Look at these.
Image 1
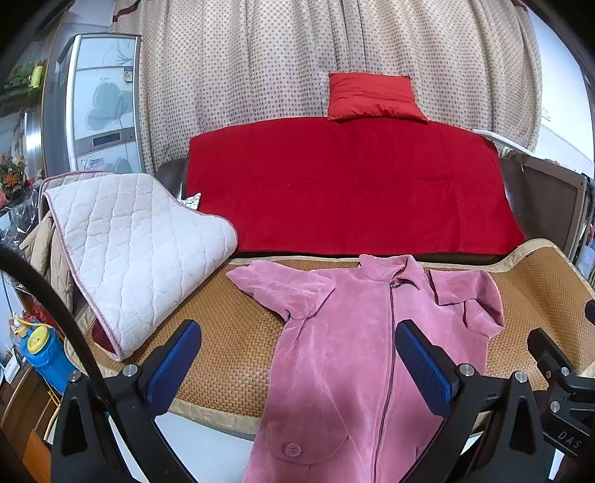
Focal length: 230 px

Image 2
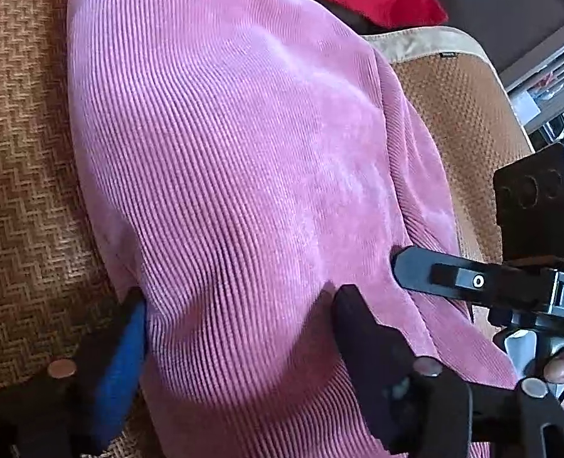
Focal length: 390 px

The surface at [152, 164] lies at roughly 10.0 centimeters from the camera.
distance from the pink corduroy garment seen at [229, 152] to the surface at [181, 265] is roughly 3.4 centimeters
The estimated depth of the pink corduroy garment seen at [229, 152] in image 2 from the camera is 10.4 centimeters.
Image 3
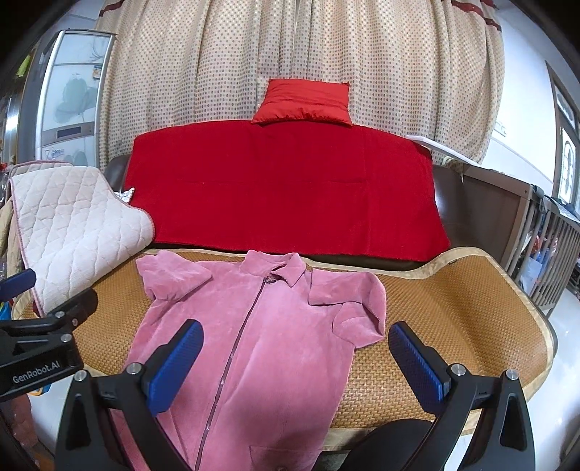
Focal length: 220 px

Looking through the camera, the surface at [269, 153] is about 74.0 centimeters away.
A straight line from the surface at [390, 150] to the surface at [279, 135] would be 43.8 centimeters long.
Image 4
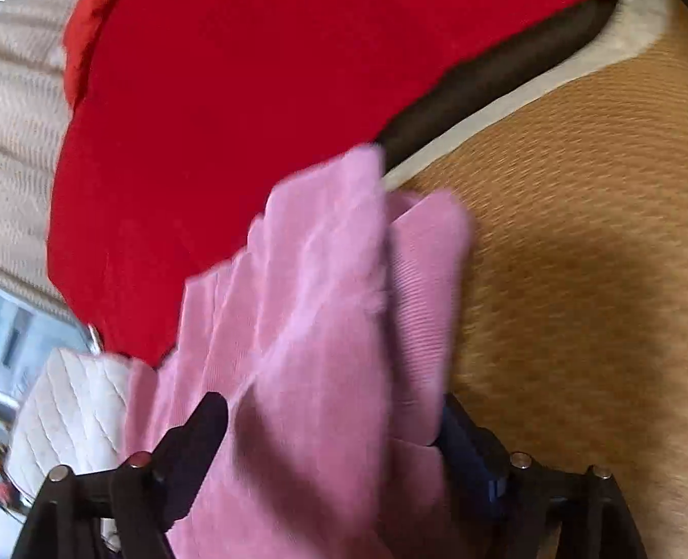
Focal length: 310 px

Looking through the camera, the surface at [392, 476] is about 8.2 centimeters away.
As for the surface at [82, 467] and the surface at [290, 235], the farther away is the surface at [82, 467].
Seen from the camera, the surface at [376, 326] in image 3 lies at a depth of 34.5 centimeters.
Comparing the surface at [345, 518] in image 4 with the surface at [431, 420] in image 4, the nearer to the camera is the surface at [345, 518] in image 4.
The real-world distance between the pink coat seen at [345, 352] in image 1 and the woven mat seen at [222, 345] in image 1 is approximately 26.6 centimeters.
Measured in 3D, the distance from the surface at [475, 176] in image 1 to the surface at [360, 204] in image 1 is 57.8 centimeters.
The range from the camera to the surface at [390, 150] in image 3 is 74.9 centimeters.
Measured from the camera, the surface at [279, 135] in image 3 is 73.9 centimeters away.
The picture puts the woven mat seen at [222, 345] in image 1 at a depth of 45.8 centimeters.
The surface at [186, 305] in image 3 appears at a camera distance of 38.3 centimeters.
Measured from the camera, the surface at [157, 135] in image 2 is 10.1 centimeters away.
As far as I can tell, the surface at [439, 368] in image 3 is 6.5 centimeters from the camera.
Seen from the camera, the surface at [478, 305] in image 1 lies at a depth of 42.9 centimeters.
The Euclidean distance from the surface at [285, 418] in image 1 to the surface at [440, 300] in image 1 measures 44.8 centimeters.
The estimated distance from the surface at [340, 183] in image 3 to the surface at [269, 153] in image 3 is 27.6 centimeters.
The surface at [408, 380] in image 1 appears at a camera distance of 33.2 centimeters.
